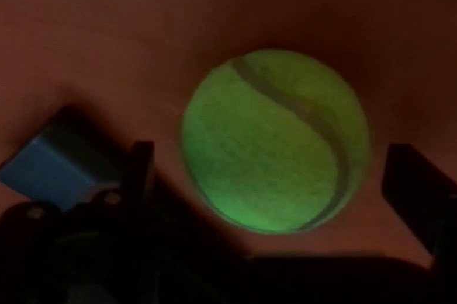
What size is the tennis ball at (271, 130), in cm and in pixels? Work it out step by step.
Real size ≈ 5.8 cm
Opposite edges: (246, 55), (305, 230)
Apparent size = √((305 - 246)² + (230 - 55)²) = 185 px
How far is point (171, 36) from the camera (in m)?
0.152
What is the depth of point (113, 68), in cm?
16.4
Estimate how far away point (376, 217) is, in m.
0.181
